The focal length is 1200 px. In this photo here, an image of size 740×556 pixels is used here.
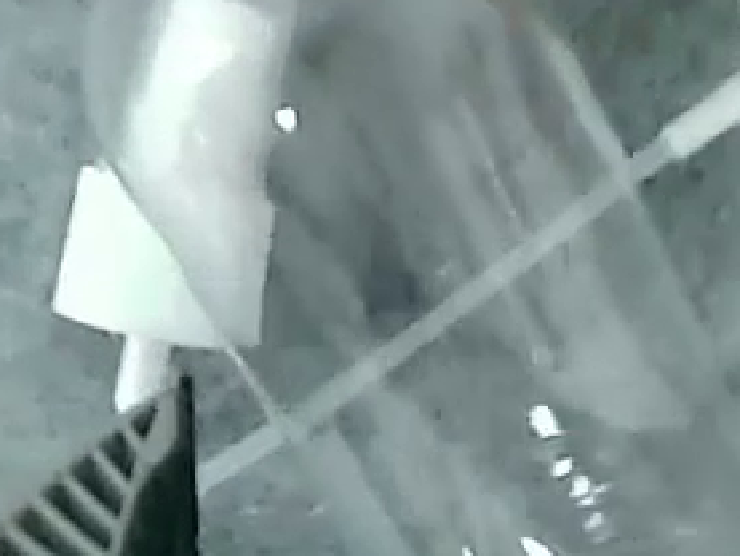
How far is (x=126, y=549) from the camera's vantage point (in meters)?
0.10

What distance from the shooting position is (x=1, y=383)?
149mm

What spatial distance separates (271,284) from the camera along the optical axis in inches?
5.73

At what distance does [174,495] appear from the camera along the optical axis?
0.392 feet

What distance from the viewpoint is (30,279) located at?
14.8 cm

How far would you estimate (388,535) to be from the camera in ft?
0.49

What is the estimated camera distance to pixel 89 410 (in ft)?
0.49
